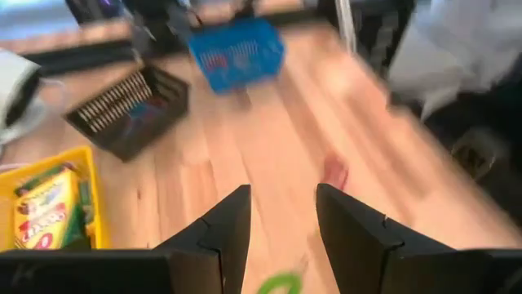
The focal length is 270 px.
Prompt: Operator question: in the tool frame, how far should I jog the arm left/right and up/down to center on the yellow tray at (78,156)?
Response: Left: 9.6 in and down: 2.6 in.

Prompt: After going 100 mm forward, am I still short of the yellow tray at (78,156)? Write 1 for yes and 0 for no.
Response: 1

